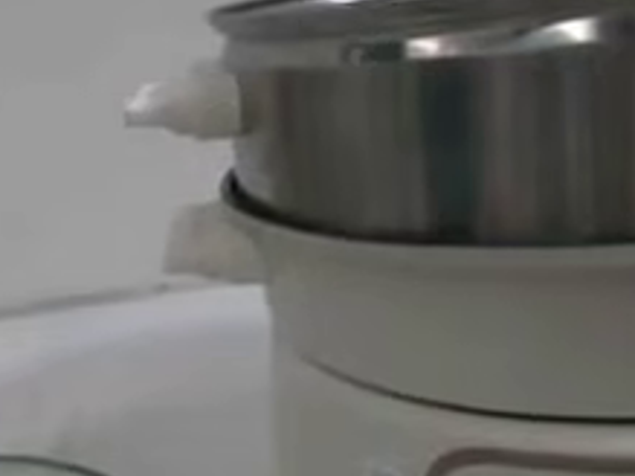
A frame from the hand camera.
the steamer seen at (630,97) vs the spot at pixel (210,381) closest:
steamer seen at (630,97)
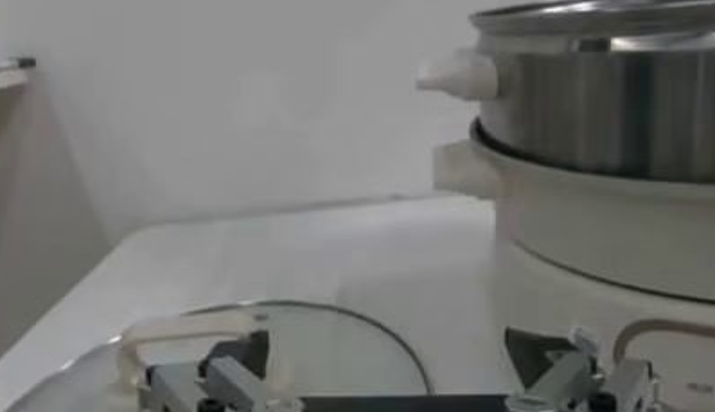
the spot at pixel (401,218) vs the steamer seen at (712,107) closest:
steamer seen at (712,107)
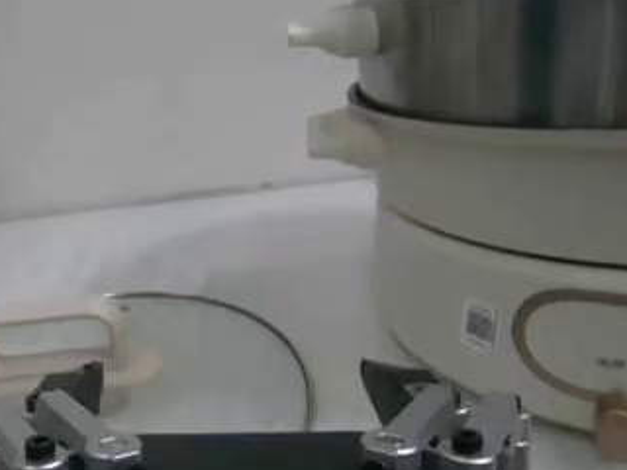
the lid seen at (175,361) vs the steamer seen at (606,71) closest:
steamer
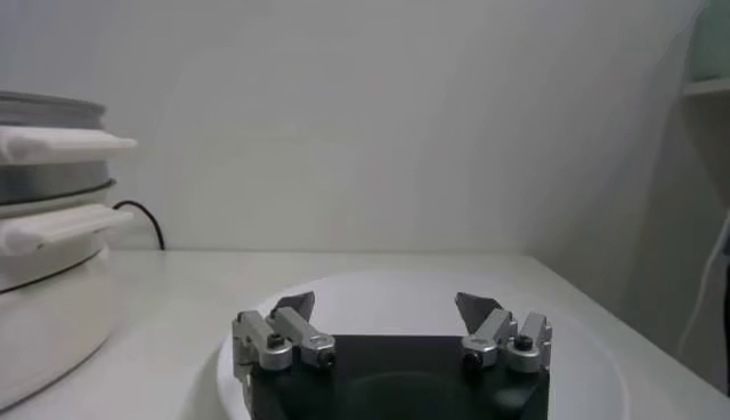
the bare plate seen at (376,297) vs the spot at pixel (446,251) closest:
bare plate seen at (376,297)
